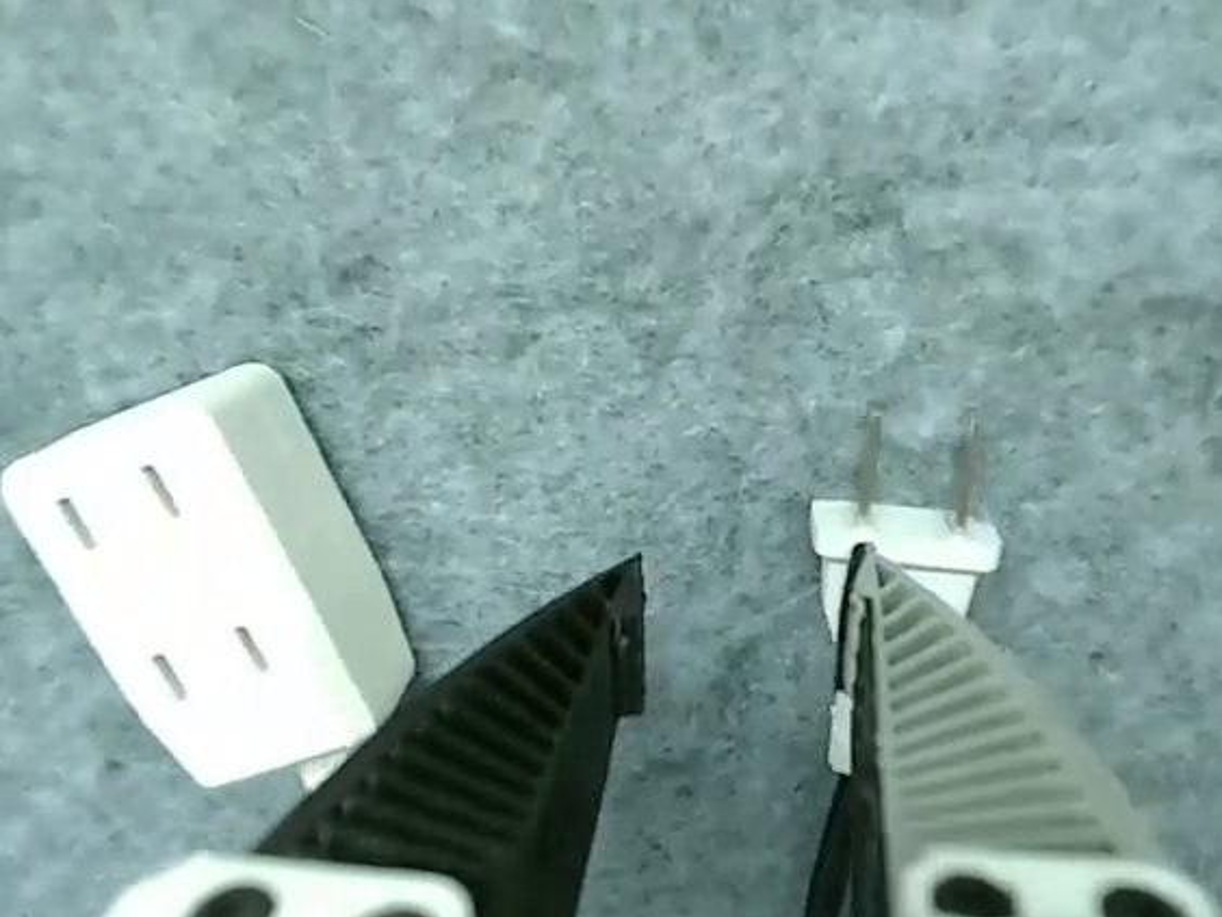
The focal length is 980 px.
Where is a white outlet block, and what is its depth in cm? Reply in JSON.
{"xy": [209, 573], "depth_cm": 11.8}
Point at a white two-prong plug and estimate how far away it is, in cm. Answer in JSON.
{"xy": [906, 534], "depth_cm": 13.1}
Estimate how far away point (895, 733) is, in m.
0.093
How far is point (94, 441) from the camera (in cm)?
11.6
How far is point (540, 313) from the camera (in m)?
0.125
